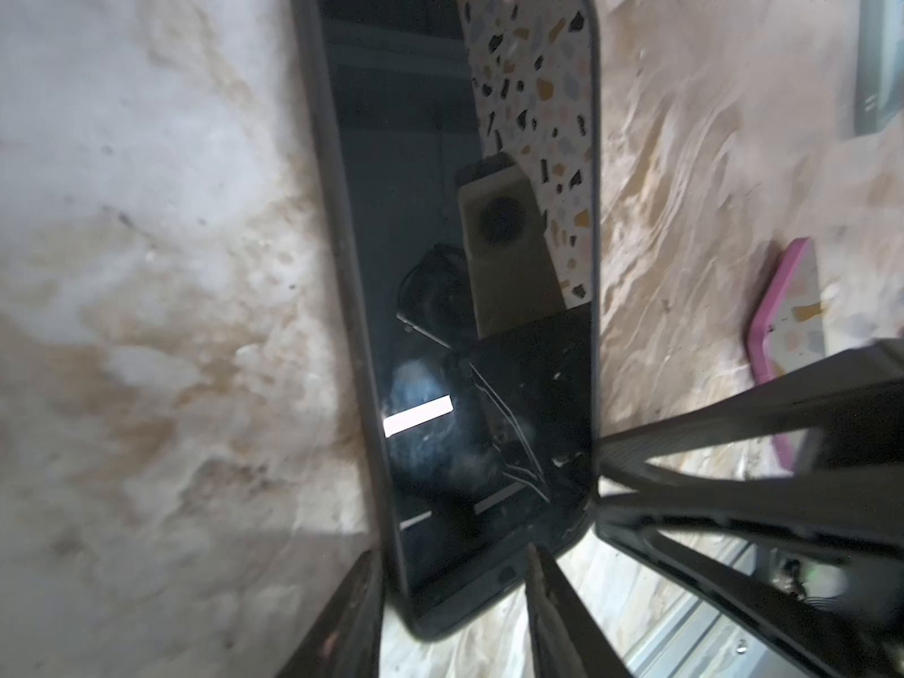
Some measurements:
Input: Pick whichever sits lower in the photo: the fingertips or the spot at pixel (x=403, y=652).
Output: The spot at pixel (x=403, y=652) is lower in the photo.
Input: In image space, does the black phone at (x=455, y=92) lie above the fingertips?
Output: Yes.
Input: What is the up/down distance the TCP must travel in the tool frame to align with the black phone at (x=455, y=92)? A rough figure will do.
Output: Jog 0.10m up.
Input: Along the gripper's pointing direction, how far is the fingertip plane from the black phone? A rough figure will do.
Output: That'd be 0.04m.
